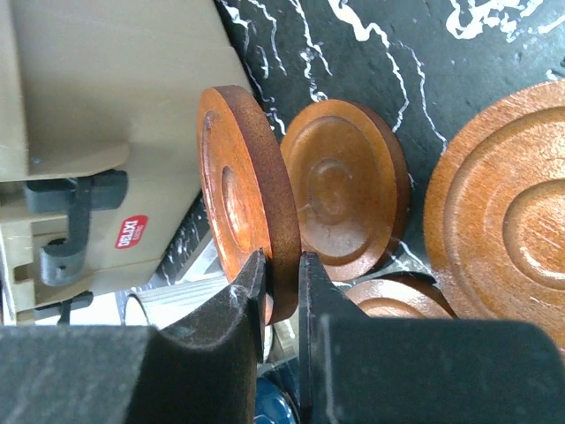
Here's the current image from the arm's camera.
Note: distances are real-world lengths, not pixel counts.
The point at (x=241, y=195) and the point at (x=455, y=18) sit about 0.12 m from each other.
Along the camera's viewing axis, the point at (x=328, y=157) is 0.23 m out.
The Euclidean distance from the point at (x=34, y=315) to the point at (x=328, y=157) measures 0.41 m.
Looking at the point at (x=455, y=18) and the point at (x=376, y=78), the camera sits closer to the point at (x=455, y=18).
The point at (x=241, y=195) has a depth from the camera of 0.18 m.
In this image, the depth of the point at (x=34, y=315) is roughly 0.45 m.
